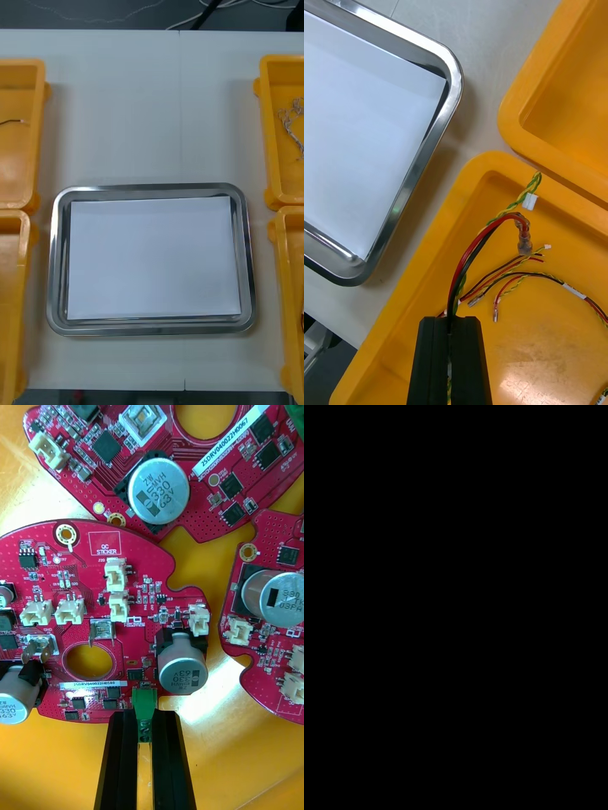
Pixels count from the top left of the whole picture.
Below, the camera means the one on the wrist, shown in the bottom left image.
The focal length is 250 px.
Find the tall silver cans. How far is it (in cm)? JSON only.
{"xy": [183, 671], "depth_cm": 7.8}
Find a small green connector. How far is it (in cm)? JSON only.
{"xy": [144, 699], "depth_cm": 9.5}
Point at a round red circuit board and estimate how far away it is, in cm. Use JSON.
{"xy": [95, 613], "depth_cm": 8.7}
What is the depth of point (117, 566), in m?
0.074
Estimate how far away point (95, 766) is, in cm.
13.1
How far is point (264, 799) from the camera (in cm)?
13.1
